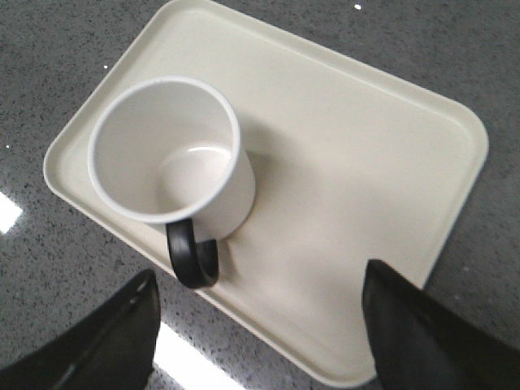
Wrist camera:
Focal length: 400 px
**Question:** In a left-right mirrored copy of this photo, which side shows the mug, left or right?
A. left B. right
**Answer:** B

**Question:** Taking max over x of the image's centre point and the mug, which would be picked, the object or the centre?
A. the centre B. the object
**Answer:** A

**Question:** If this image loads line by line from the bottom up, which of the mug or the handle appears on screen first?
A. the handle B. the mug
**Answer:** A

